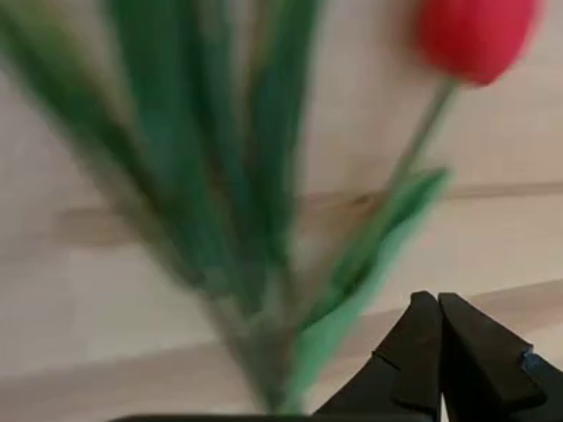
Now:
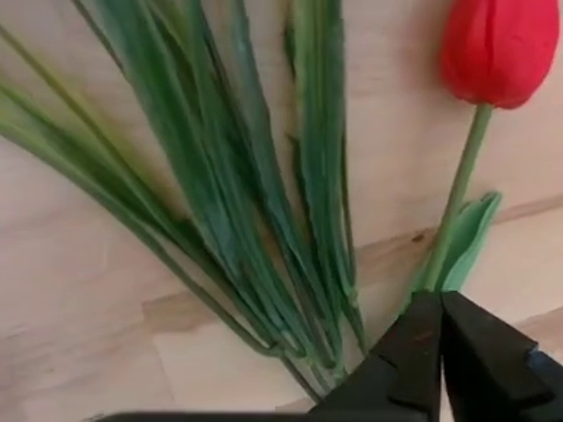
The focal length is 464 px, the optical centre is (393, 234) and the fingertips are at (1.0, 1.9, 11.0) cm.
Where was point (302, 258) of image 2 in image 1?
[242, 194]
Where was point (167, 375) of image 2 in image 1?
[76, 293]
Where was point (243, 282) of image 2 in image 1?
[175, 206]
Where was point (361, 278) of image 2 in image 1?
[298, 228]
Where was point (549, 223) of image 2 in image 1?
[488, 210]
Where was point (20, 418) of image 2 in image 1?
out of view
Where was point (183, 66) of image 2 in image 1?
out of view
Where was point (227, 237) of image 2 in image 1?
[166, 152]
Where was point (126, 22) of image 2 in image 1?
out of view
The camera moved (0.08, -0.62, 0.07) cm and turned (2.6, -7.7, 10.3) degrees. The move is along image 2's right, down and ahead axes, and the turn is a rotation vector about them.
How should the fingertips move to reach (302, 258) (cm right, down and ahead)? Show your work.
Same point in image 1: (242, 194)
Lens distortion: small
Corrected for the turn = (242, 194) rotated by (-2.6, 7.7, -10.3) degrees = (306, 237)
Parallax in y = 237 − 258 = -21 px
Pixels from centre = 237 − 234 = 3 px
Depth = (focal length × move down − pixels from centre × move ahead) / parallax = (464 × (-0.62) − 3 × 0.07) / (-21) = (-287.68 − 0.21) / (-21) = -287.89 / (-21) = 13.7 cm
Right of the camera = (x − centre x) × depth / focal length = (302 − 393) × 13.7 / 464 = -2.7 cm
Down from the camera = (y − centre y) × depth / focal length = (258 − 234) × 13.7 / 464 = 0.7 cm
From the fingertips = (right, down, depth) − fingertips = (-2.7, 0.7, 13.7) − (1.0, 1.9, 11.0) = (-3.7, -1.2, 2.7) cm
If I closed now, would that point be between the fingertips? no
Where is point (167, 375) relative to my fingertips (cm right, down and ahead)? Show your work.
Same point in image 1: (76, 293)
Lens distortion: small
Corrected for the turn = (76, 293) rotated by (-2.6, 7.7, -10.3) degrees = (174, 356)
Parallax in y = 356 − 375 = -19 px
Pixels from centre = 356 − 234 = 122 px
Depth = (focal length × move down − pixels from centre × move ahead) / parallax = (464 × (-0.62) − 122 × 0.07) / (-19) = (-287.68 − 8.54) / (-19) = -296.22 / (-19) = 15.6 cm
Right of the camera = (x − centre x) × depth / focal length = (167 − 393) × 15.6 / 464 = -7.6 cm
Down from the camera = (y − centre y) × depth / focal length = (375 − 234) × 15.6 / 464 = 4.7 cm
From the fingertips = (right, down, depth) − fingertips = (-7.6, 4.7, 15.6) − (1.0, 1.9, 11.0) = (-8.6, 2.8, 4.6) cm
If I closed now, would that point be between the fingertips? no
